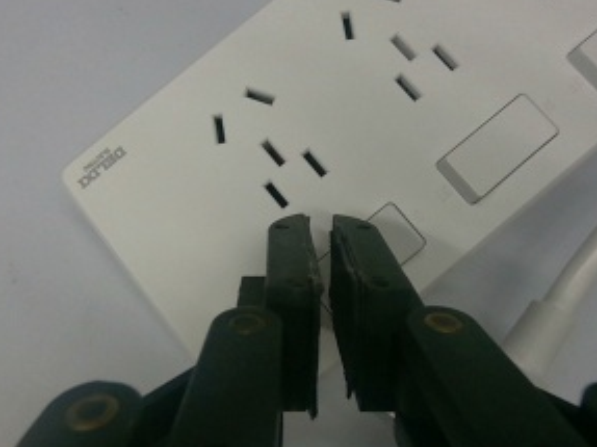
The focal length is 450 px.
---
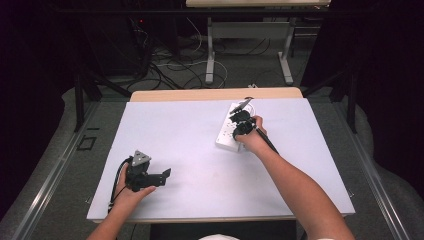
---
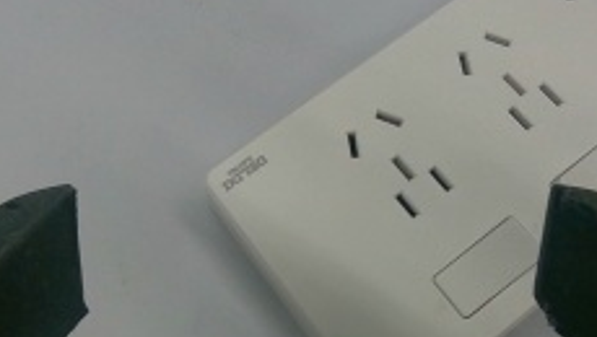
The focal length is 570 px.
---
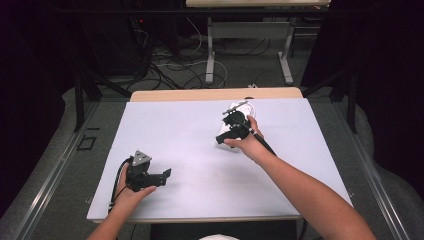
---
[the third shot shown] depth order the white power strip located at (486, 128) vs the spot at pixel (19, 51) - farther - The spot at pixel (19, 51).
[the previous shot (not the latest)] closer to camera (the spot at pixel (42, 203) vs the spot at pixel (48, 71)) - The spot at pixel (42, 203).
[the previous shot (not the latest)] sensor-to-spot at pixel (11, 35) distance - 20 centimetres.
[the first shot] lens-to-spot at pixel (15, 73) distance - 15 centimetres.
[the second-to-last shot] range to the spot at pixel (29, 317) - 8 centimetres.
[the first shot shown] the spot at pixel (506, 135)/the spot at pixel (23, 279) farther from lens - The spot at pixel (23, 279).
